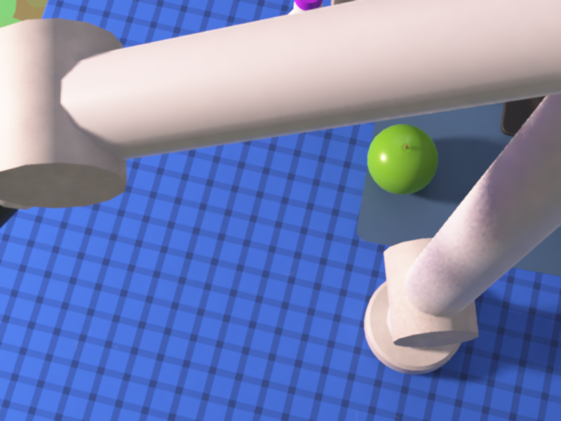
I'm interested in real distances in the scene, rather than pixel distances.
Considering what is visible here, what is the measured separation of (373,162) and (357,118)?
66.2cm

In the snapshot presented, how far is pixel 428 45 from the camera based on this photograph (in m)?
0.529

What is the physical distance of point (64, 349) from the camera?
4.013 feet

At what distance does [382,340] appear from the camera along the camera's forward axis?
3.896ft

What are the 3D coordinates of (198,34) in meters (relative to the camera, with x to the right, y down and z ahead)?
(-0.046, -0.099, 0.608)

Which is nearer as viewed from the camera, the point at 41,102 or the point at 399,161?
the point at 41,102

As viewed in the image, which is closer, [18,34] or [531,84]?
[531,84]

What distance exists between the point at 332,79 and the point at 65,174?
0.177 m

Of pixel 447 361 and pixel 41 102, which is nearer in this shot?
pixel 41 102

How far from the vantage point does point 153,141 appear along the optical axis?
615 millimetres

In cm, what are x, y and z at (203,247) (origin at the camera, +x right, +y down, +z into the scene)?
(-9.0, 4.3, 125.7)

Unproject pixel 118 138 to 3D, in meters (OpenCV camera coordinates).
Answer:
(-0.093, -0.041, 0.618)

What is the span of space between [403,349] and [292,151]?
276 millimetres

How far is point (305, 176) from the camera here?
4.207 feet

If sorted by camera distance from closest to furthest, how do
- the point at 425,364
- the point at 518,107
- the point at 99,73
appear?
the point at 99,73 < the point at 425,364 < the point at 518,107

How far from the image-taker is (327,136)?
1.297 meters

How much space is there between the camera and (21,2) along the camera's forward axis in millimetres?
2280

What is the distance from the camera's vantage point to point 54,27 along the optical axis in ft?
2.091

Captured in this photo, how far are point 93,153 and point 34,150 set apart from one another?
33 millimetres

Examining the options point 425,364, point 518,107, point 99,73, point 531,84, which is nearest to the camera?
point 531,84

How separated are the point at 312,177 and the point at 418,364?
10.12 inches

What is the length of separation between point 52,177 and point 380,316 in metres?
0.627

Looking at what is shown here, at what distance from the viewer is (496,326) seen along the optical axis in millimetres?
1227
